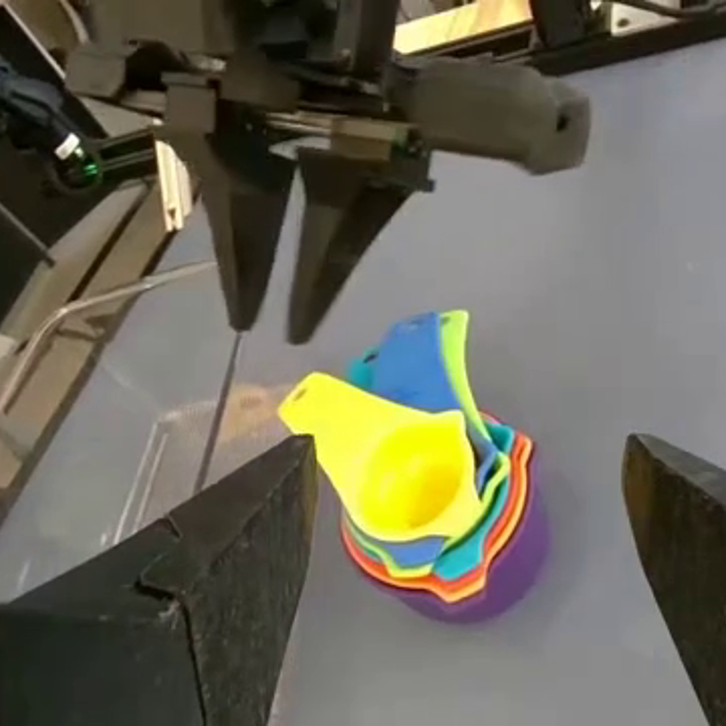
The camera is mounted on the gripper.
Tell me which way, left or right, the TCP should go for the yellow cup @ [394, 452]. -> Left.
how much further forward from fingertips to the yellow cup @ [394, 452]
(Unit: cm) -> Approximately 14.1 cm.
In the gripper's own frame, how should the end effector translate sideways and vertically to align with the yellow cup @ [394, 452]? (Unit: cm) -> Left by 2.2 cm; down by 7.3 cm.
